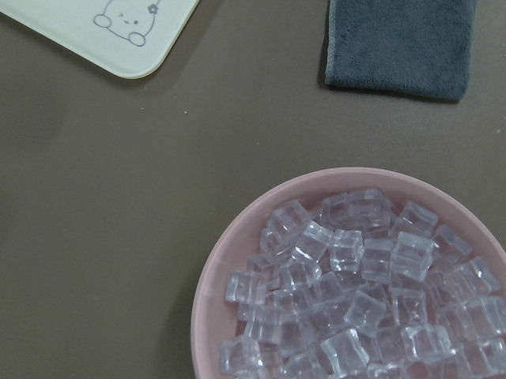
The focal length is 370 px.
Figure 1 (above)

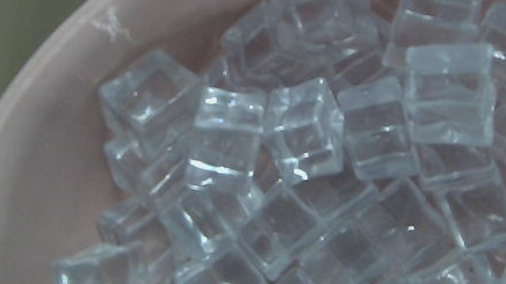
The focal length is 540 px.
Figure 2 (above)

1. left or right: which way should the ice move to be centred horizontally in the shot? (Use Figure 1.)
Left.
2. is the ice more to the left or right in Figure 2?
Left.
